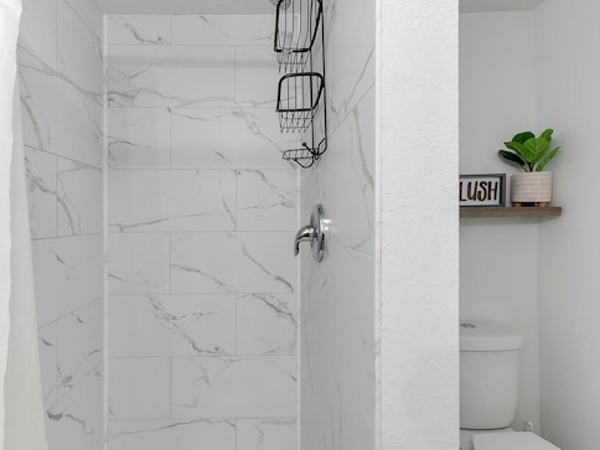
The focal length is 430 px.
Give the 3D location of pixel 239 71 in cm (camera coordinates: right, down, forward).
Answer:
(-27, -69, 193)

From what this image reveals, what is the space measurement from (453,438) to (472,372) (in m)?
1.14

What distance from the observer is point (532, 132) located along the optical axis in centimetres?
189

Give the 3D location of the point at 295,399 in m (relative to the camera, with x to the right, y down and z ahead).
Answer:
(-0.02, 0.79, 1.95)

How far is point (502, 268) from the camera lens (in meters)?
1.90

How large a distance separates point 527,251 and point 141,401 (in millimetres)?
1786

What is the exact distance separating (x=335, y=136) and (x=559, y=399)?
4.74ft

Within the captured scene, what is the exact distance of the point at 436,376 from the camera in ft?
2.30

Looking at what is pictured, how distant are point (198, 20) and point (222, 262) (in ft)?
3.57

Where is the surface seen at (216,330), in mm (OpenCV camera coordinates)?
(-380, 476, 1925)

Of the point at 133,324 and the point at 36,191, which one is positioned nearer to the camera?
the point at 36,191

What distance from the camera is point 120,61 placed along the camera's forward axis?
1860mm

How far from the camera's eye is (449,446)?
705mm

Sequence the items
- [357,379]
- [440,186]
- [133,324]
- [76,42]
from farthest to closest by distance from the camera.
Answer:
[133,324] > [76,42] > [357,379] > [440,186]

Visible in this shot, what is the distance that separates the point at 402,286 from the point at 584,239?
127 centimetres

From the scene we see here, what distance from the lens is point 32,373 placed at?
2.57ft

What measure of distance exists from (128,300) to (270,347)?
68 centimetres

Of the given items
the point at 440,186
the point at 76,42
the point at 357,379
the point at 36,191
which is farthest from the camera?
the point at 76,42

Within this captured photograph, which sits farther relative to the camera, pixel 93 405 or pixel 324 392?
pixel 93 405

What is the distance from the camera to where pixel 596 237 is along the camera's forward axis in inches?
61.8

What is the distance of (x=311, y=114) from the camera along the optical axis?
5.46 feet

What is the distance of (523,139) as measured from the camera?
1.79 m

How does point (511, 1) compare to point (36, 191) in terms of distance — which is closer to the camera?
point (36, 191)
